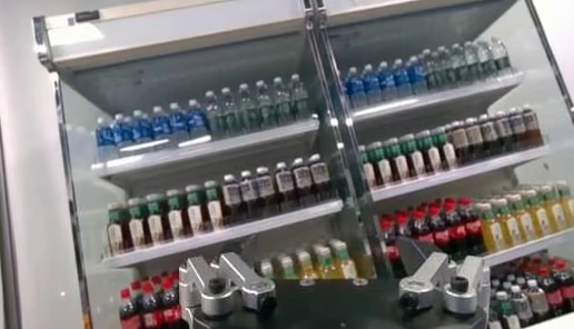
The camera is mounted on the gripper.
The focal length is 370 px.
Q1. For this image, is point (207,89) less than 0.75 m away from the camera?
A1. No

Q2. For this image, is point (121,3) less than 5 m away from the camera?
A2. Yes

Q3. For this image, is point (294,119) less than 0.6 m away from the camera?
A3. No

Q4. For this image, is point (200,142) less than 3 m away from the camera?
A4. Yes

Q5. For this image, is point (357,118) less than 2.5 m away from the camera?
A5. Yes

